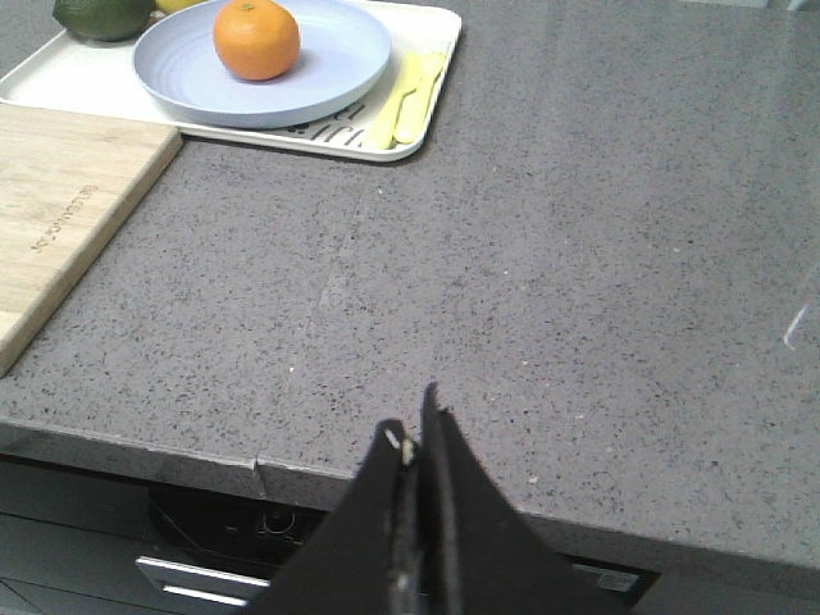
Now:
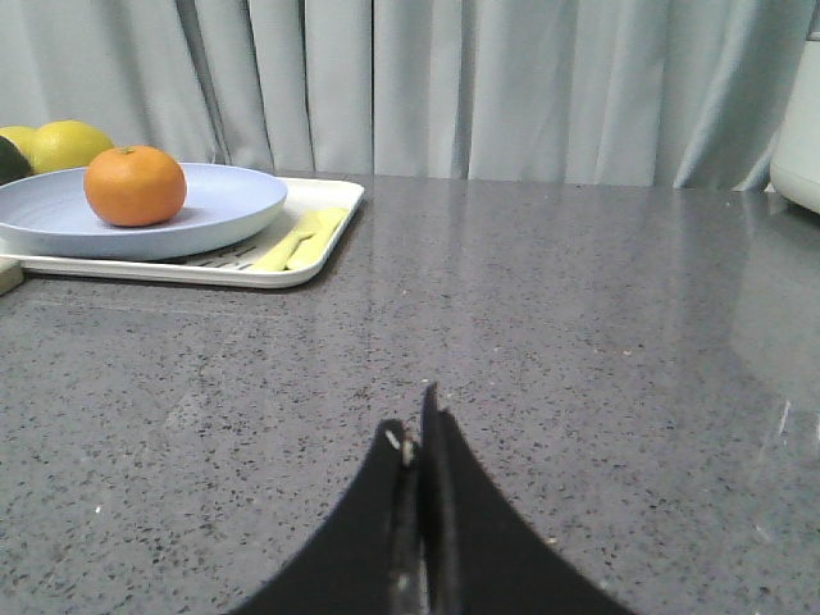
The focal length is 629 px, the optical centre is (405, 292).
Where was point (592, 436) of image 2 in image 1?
[627, 333]
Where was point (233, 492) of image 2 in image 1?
[373, 363]
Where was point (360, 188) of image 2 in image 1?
[457, 20]
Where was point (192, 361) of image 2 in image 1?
[330, 242]
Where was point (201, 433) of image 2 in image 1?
[346, 312]
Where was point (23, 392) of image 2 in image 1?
[217, 266]
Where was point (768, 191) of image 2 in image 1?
out of view
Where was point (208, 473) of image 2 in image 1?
[355, 346]
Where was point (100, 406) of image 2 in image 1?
[274, 283]
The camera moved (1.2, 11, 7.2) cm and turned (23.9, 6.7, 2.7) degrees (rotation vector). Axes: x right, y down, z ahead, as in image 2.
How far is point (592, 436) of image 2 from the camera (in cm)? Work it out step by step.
Same point in image 1: (627, 333)
Lens distortion: small
With the camera's turn undone = (627, 333) rotated by (-23.9, -6.7, -2.7) degrees = (576, 604)
Disparity in y = 604 − 436 = 168 px
Pixels from centre = 604 − 292 = 312 px
Depth = (focal length × move down − pixels from centre × move ahead) ÷ disparity = (629 × 11 − 312 × 7.2) ÷ 168 = (6919 − 2246.4) ÷ 168 = 4672.6 ÷ 168 = 27.8 cm
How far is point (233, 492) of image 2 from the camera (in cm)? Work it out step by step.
Same point in image 1: (373, 363)
Lens distortion: small
With the camera's turn undone = (373, 363) rotated by (-23.9, -6.7, -2.7) degrees = (298, 667)
Disparity in y = 667 − 492 = 175 px
Pixels from centre = 667 − 292 = 375 px
Depth = (focal length × move down − pixels from centre × move ahead) ÷ disparity = (629 × 11 − 375 × 7.2) ÷ 175 = (6919 − 2700) ÷ 175 = 4219 ÷ 175 = 24.1 cm
